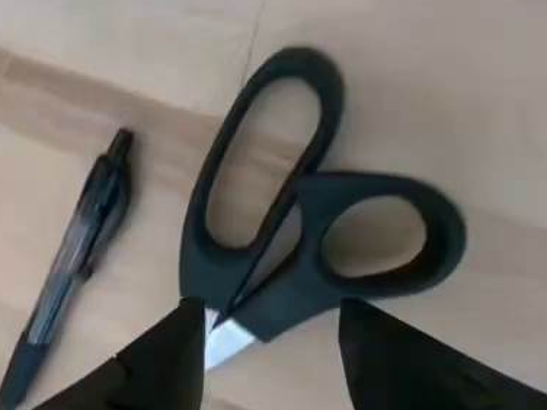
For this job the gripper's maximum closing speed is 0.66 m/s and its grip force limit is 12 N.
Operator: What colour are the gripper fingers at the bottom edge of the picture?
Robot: The gripper fingers are black.
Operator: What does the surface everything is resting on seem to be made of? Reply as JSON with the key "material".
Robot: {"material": "wood"}
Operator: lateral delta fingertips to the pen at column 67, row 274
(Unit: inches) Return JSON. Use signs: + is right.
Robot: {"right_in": -2.5}
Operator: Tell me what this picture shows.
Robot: A pair of scissors and a pen are lying on a pale wooden surface, with the gripper's fingers at the bottom edge.
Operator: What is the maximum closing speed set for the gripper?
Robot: 0.66 m/s
